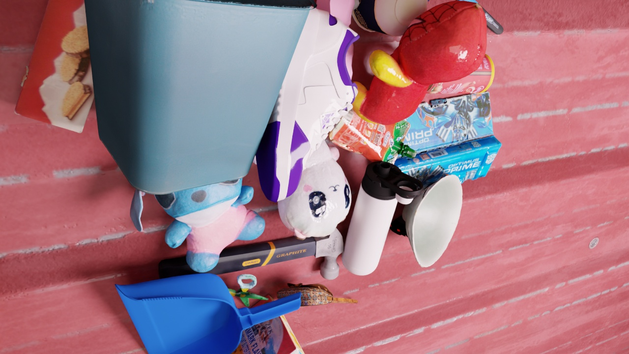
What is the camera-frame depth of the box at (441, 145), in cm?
80.5
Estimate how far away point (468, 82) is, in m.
0.705
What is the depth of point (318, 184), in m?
0.650
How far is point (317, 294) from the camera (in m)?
0.816
